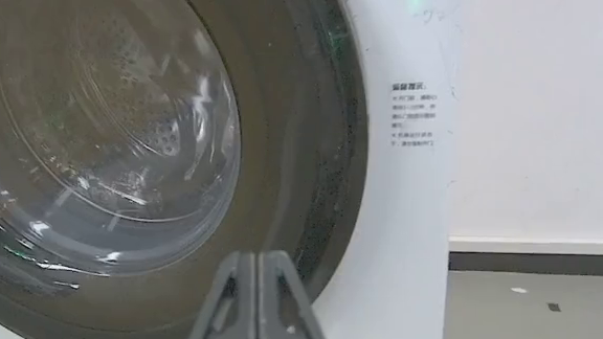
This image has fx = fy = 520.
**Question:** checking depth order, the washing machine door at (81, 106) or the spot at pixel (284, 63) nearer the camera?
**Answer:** The spot at pixel (284, 63)

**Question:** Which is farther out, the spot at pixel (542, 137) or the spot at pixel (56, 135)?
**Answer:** The spot at pixel (542, 137)

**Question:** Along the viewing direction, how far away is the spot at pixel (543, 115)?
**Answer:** 34.0 inches

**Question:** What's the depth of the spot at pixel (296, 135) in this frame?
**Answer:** 14.2 inches

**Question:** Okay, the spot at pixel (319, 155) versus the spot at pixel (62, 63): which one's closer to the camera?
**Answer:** The spot at pixel (319, 155)

